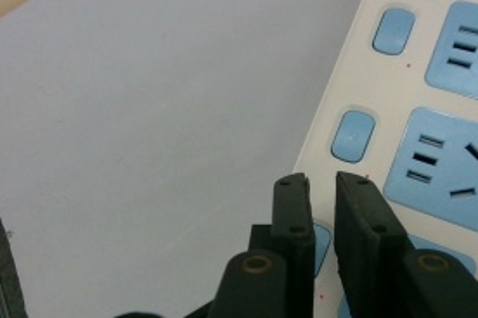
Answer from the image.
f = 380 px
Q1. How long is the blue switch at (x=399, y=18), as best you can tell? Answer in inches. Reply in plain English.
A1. The estimated length of the blue switch at (x=399, y=18) is 0.7 in.

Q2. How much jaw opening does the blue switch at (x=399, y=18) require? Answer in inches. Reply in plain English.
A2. From the image, the width of the blue switch at (x=399, y=18) is estimated at 0.4 in.

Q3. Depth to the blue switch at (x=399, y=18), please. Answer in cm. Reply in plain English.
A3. The distance between the lens and the blue switch at (x=399, y=18) is 13.5 cm.

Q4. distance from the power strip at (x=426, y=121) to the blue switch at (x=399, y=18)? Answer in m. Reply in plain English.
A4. From the power strip at (x=426, y=121) to the blue switch at (x=399, y=18) it is 0.041 m.

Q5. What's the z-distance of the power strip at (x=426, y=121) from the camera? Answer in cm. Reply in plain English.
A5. From where the picture was taken, the power strip at (x=426, y=121) is about 12.6 cm away.

